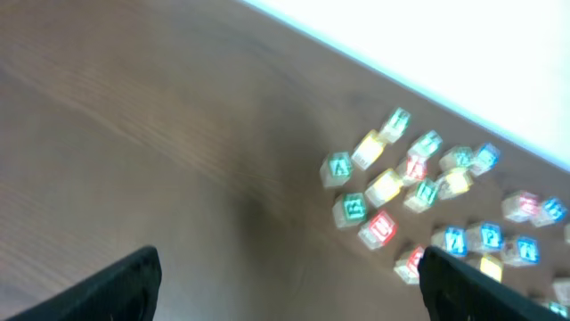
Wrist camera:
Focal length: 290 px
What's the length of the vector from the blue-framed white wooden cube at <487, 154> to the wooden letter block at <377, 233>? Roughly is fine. Around 267 millimetres.
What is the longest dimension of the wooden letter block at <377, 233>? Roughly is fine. Around 48 millimetres.
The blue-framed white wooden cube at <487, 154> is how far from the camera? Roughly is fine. Around 479 millimetres.
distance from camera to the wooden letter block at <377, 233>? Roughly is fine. Around 368 millimetres.
